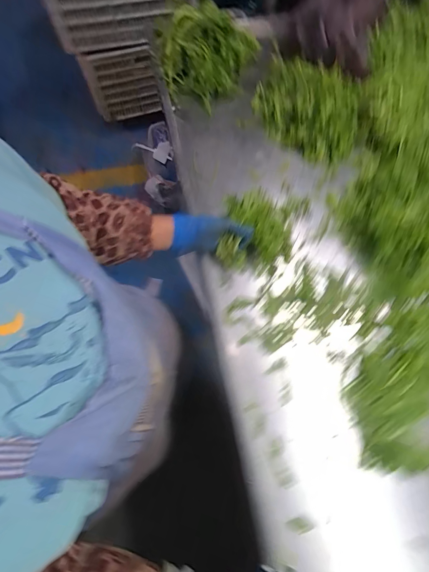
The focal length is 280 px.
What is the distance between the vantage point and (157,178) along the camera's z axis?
139.2 cm

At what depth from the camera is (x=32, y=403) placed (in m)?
0.209

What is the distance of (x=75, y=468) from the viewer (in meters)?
0.234

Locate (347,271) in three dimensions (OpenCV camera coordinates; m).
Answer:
(0.286, -0.027, 0.594)

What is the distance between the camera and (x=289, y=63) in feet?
2.462

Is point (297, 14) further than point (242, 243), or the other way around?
point (297, 14)

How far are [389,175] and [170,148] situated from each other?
1.070m

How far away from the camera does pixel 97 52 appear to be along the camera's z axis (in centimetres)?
142.1

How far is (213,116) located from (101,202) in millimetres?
437

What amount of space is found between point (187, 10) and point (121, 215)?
0.599 m

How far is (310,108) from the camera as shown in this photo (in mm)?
688

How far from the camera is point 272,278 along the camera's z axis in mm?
589

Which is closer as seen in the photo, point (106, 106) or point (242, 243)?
point (242, 243)

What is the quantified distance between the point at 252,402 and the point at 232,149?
22.39 inches

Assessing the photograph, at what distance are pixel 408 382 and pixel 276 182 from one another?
1.678 feet

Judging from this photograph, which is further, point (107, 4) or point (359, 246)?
point (107, 4)

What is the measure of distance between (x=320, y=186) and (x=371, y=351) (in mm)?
398

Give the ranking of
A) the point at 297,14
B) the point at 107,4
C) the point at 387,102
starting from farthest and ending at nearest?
the point at 107,4
the point at 297,14
the point at 387,102

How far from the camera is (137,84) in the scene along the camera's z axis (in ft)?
4.931

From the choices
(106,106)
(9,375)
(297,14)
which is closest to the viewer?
(9,375)

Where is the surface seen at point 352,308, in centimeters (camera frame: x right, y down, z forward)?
(29.0, 4.9, 57.1)

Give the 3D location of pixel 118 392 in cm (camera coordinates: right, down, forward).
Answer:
(-8.6, 9.8, 25.5)

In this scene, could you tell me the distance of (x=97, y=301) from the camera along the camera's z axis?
26.5cm
